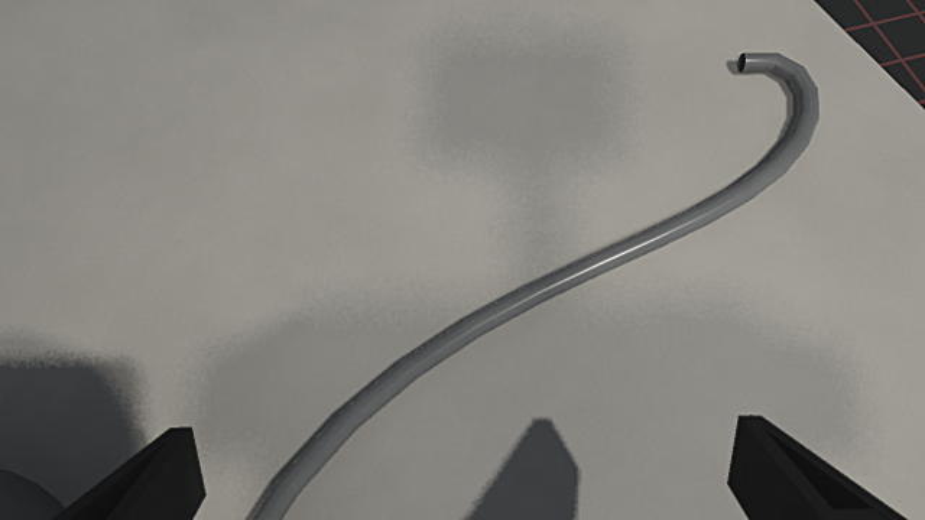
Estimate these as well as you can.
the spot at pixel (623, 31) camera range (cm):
21.1
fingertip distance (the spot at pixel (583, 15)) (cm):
17.3
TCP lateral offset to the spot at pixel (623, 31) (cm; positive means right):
5.9
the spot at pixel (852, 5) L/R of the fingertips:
right
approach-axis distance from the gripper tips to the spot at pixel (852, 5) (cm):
14.4
